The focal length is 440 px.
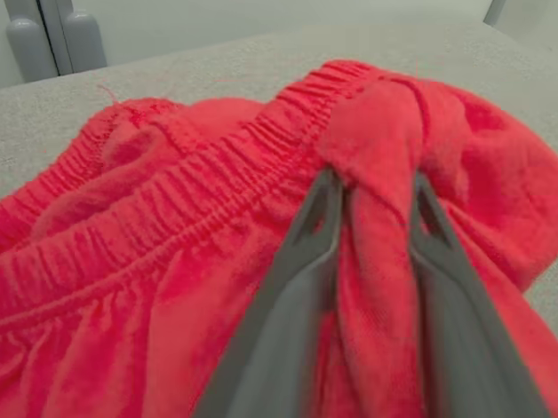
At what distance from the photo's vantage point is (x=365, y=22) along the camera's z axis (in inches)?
17.44

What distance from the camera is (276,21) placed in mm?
778

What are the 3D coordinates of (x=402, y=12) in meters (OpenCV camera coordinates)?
(0.144, -0.234, 0.481)

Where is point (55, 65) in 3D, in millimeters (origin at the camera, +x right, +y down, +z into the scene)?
(-321, -210, 667)

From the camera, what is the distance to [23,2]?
58.4cm

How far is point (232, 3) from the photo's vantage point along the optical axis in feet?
2.34

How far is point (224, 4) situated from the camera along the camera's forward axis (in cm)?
71.1

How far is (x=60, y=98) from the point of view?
0.32 m

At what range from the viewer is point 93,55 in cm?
67.5

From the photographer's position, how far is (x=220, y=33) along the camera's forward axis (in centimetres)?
74.3

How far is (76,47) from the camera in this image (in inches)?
25.83

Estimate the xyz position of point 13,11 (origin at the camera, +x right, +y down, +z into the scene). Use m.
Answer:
(-0.338, -0.254, 0.587)
